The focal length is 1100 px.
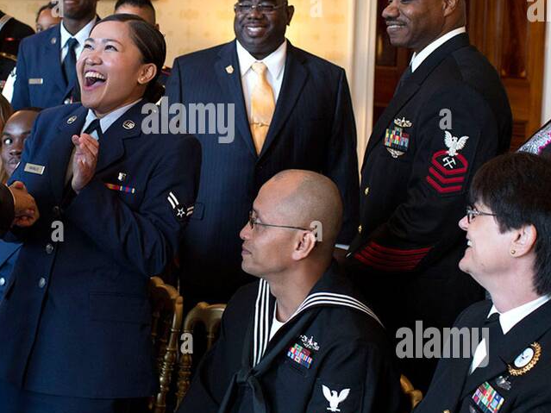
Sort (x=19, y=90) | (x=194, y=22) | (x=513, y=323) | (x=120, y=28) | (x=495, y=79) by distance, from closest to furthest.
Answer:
(x=513, y=323) < (x=120, y=28) < (x=495, y=79) < (x=19, y=90) < (x=194, y=22)

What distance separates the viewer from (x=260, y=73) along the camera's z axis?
460 cm

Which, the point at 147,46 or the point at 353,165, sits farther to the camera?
the point at 353,165

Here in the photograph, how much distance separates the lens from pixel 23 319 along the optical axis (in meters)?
2.73

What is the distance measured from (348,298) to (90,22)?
3206 millimetres

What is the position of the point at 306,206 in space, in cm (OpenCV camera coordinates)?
(8, 0, 285)

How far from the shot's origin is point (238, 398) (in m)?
2.84

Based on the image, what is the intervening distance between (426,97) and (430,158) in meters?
0.20

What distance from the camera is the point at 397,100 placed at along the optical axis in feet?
11.7

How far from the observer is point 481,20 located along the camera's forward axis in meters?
9.48

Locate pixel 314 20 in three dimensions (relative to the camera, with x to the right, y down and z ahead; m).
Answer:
(0.31, -1.47, 8.70)

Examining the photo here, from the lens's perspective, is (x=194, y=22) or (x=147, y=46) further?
(x=194, y=22)

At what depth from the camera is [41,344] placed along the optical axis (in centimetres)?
271

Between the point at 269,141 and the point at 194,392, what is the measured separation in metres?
1.71

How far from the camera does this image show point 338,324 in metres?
2.69

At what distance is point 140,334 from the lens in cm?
275

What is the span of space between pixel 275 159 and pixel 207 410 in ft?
5.73

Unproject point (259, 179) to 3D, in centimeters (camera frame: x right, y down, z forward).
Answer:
(-7, -11, 446)

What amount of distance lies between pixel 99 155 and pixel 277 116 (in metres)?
1.75

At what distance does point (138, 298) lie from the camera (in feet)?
9.08

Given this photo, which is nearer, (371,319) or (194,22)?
(371,319)

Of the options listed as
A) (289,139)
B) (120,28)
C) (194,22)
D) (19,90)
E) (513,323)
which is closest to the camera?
(513,323)

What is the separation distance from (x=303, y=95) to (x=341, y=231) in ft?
1.93
